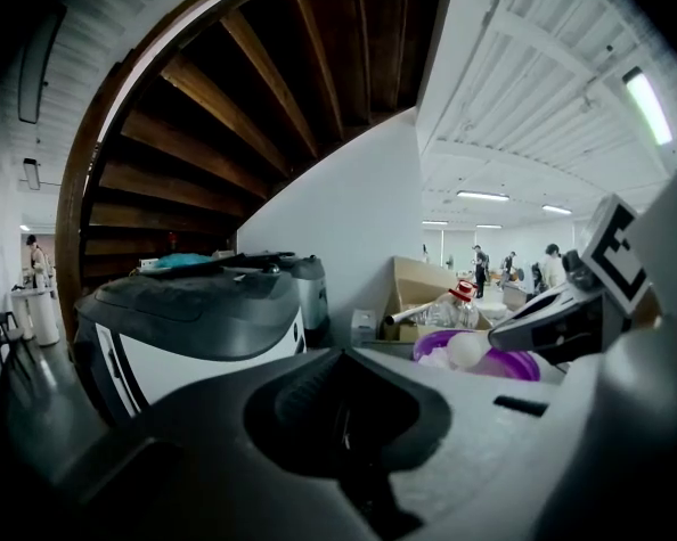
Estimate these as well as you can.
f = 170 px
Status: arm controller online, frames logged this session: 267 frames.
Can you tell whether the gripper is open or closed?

No, its jaws aren't clear enough in this view to tell whether it is open or closed.

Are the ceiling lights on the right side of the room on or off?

The ceiling lights on the right are on.

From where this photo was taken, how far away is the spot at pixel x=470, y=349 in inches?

It's roughly 6.7 inches from the lens.

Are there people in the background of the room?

Yes, there are.

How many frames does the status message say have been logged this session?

267 frames

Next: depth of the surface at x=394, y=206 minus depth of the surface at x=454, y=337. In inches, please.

44.8 inches behind.

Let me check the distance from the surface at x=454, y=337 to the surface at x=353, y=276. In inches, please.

Around 49.0 inches, point to point.

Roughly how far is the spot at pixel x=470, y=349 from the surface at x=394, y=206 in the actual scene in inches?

They're about 53.2 inches apart.

